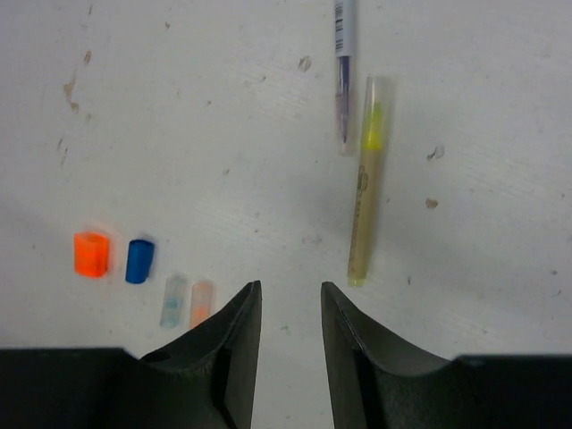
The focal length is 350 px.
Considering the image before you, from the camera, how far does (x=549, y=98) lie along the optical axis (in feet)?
0.562

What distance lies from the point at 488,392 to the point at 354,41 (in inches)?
7.89

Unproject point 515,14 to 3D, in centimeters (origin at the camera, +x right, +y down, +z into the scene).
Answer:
(10.8, -10.0, 17.0)

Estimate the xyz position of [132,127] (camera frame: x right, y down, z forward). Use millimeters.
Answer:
(-115, -66, 250)

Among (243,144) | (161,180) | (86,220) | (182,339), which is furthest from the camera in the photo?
(86,220)

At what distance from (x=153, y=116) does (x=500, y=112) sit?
214 mm

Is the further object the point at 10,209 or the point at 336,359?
the point at 10,209

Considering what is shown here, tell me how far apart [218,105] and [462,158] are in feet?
0.492

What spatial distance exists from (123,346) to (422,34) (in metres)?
0.311

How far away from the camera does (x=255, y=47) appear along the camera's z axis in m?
0.212

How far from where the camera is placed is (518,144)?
0.179m

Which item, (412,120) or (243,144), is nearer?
(412,120)

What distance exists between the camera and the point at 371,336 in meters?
0.087

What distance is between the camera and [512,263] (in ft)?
0.621

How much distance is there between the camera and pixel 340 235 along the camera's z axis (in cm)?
21.7

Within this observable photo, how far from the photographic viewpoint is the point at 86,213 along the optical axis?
0.911ft

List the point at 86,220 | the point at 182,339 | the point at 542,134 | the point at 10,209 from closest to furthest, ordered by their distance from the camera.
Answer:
1. the point at 182,339
2. the point at 542,134
3. the point at 86,220
4. the point at 10,209

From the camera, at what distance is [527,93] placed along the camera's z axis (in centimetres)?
17.3

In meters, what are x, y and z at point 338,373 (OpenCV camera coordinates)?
(0.012, 0.042, 0.096)

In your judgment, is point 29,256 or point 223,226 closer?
point 223,226

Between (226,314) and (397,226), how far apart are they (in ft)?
0.431

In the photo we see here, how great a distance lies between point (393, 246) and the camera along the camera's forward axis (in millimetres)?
208

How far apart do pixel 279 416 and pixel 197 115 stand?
22.1 cm
